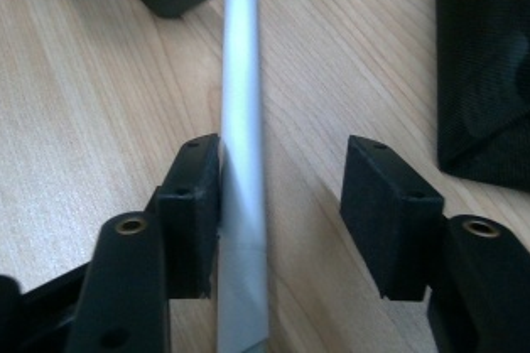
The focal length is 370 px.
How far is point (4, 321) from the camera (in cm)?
5.0
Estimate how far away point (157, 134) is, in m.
0.119
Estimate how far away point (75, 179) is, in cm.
11.2
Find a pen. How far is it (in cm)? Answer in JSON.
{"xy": [242, 100], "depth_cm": 10.1}
